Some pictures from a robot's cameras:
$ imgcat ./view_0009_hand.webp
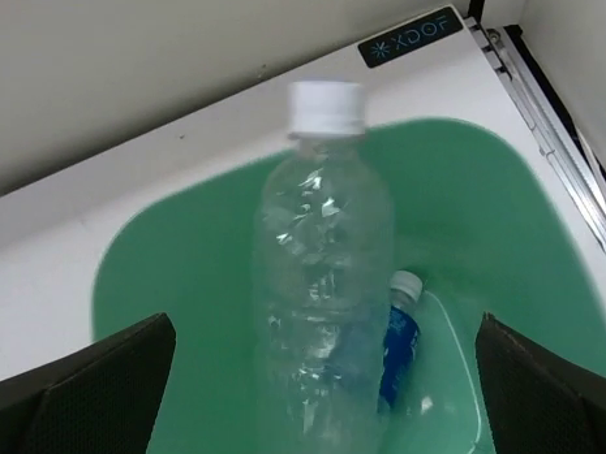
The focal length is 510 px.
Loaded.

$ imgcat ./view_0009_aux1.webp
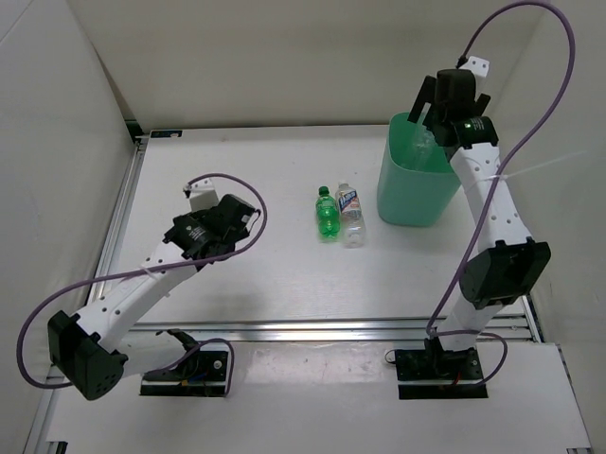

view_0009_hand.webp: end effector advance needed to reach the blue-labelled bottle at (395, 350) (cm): 11.9
